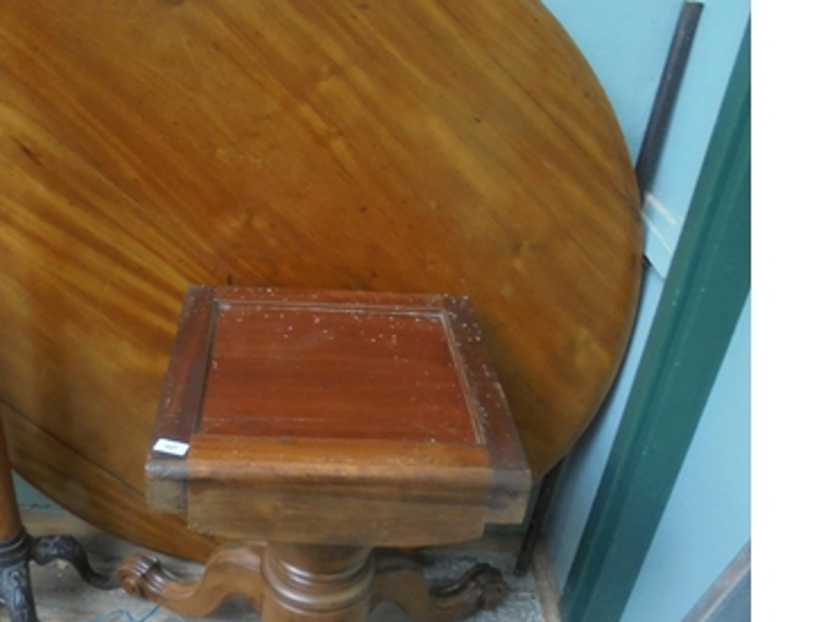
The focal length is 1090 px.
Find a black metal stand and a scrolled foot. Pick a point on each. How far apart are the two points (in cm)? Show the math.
Black metal stand: at (12, 595), depth ≈ 176.7 cm
Scrolled foot: at (195, 589), depth ≈ 189.4 cm
Offset in the image plane ≈ 28.3 cm
Depth offset = 189.4 − 176.7 = 12.7 cm
Distance = √(offset in the image plane² + depth offset²) = √(28.3² + 12.7²) = 31.0 cm
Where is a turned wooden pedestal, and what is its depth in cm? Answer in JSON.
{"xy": [329, 487], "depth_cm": 131.3}
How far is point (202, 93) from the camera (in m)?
1.570
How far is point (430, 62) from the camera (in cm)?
155.1
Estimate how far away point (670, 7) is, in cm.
162.7
